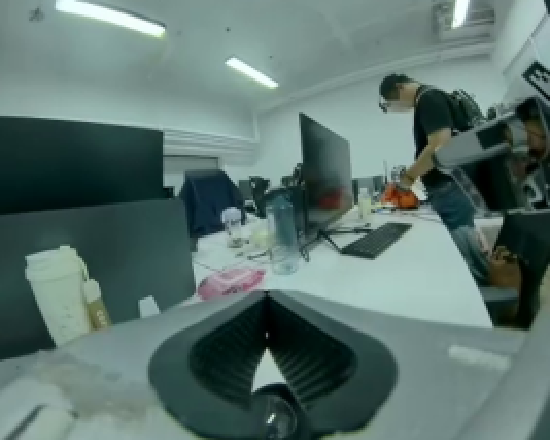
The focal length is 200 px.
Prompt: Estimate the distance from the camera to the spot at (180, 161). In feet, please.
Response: 11.0 feet

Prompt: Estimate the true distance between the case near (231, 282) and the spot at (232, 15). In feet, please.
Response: 10.2 feet

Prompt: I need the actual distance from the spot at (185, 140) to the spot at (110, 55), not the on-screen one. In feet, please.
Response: 5.9 feet

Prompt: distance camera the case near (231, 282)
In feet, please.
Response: 1.6 feet

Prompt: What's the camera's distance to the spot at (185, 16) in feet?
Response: 5.5 feet

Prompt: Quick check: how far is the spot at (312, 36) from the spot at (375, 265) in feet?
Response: 11.5 feet

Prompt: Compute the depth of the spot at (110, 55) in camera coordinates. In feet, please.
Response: 6.1 feet

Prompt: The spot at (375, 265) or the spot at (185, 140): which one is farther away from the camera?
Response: The spot at (185, 140)

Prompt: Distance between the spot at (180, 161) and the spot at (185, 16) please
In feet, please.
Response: 7.7 feet

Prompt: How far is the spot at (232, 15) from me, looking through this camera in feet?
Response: 6.0 feet

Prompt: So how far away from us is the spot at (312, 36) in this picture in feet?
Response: 7.9 feet

